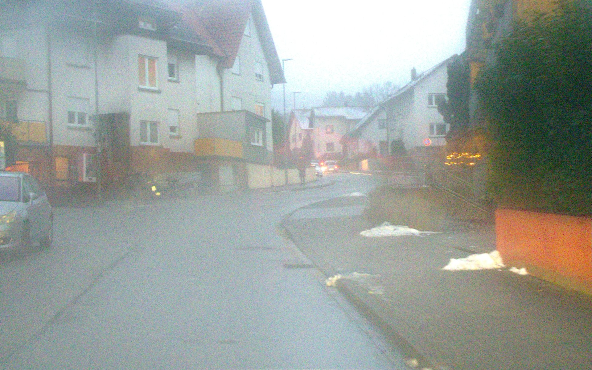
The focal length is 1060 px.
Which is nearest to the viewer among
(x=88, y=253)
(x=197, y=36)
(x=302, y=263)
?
(x=302, y=263)

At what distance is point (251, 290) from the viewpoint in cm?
1276

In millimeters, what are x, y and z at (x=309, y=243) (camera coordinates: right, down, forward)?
(300, 1242, 21209)

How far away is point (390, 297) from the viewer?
11.6 metres

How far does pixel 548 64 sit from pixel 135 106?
128ft

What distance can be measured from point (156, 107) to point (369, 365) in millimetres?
42589

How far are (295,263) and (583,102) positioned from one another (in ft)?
22.9

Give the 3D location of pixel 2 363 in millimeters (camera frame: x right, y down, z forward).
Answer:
(-2303, 1429, 8331)

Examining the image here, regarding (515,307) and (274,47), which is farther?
(274,47)

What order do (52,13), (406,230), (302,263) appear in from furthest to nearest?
(52,13), (406,230), (302,263)

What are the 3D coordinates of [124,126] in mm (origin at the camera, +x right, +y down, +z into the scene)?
(-7939, -2538, 49311)

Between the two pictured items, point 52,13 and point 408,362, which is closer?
point 408,362

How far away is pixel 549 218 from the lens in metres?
12.0

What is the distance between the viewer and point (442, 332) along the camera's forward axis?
9162 millimetres

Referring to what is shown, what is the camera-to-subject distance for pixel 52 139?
1810 inches

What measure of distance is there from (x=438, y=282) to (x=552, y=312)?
9.14 ft

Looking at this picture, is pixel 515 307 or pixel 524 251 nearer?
pixel 515 307

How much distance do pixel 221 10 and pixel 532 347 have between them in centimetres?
6424

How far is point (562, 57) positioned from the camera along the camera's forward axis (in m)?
11.4

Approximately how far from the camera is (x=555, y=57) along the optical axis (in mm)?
11533

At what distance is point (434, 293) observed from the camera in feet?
38.1

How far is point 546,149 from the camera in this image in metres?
13.0

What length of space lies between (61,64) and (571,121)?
3784 centimetres
